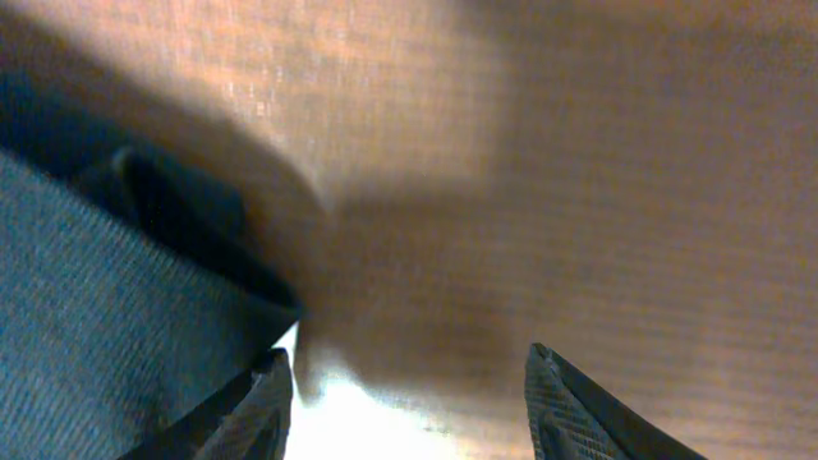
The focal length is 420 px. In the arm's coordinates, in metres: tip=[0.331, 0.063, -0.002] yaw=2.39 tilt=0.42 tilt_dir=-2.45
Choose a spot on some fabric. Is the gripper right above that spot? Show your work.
Fabric: at (146, 312)
Spot straight below the gripper: (402, 364)
Error right in the picture: about -0.057 m
Error up in the picture: about 0.015 m
Picture right, in the arm's axes = (cos(yaw), sin(yaw)) = (cos(2.39), sin(2.39)) = (-0.731, 0.683)
Picture up, in the arm's axes = (-sin(yaw), cos(yaw)) = (-0.683, -0.731)
Move = error right * picture right + error up * picture up = -0.057 * (-0.731, 0.683) + 0.015 * (-0.683, -0.731) = (0.031, -0.050) m
New position = tip + move = (0.331, 0.063) + (0.031, -0.050) = (0.362, 0.013) m
Distance to move = sqrt(0.031^2 + (-0.050)^2) = 0.059 m
Lined up (within 0.02 m)? 0.059 >= 0.02, so no
